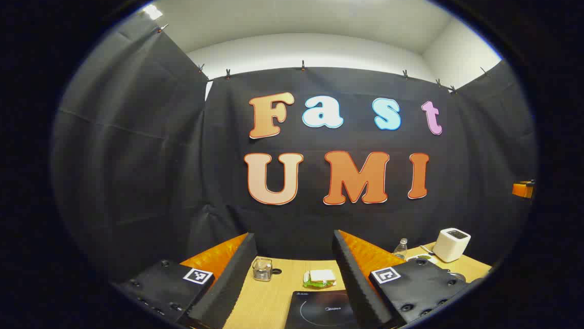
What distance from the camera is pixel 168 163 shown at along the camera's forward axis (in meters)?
0.580

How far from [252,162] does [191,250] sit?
0.644 m

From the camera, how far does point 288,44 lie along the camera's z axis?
0.905 meters

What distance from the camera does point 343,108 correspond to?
0.834 m

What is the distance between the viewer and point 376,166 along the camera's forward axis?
784 millimetres

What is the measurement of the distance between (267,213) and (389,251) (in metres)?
0.804

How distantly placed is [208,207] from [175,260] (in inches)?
16.16

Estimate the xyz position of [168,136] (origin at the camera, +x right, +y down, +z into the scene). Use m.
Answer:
(-0.565, -0.143, 0.580)

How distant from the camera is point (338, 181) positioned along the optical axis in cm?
79.6

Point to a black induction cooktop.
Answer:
[322,315]

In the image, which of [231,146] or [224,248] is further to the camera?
[231,146]

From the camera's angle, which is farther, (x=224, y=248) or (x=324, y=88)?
(x=324, y=88)

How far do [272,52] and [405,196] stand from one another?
1391 millimetres

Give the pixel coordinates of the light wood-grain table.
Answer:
(266, 303)

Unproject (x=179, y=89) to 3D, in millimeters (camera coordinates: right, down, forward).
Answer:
(-586, -439, 611)

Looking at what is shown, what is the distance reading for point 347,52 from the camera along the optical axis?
88.6 centimetres

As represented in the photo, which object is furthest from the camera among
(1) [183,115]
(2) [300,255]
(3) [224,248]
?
(2) [300,255]

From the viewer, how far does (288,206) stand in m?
0.817

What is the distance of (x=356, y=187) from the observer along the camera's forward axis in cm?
78.7
